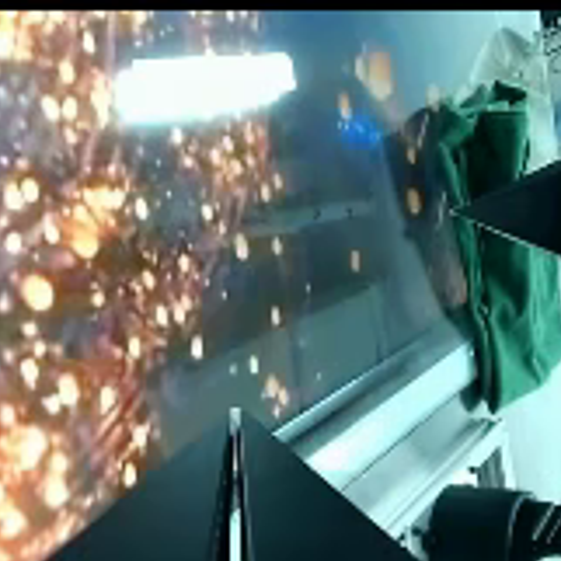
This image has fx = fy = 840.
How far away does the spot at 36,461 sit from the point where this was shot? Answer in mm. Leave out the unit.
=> 414
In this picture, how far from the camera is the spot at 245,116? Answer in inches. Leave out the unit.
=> 22.6
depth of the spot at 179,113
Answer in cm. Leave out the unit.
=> 51.9
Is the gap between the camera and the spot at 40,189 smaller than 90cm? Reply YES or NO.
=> YES
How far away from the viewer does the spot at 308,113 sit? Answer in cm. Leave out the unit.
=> 63.9
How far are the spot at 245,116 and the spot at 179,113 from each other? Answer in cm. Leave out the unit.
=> 6.7
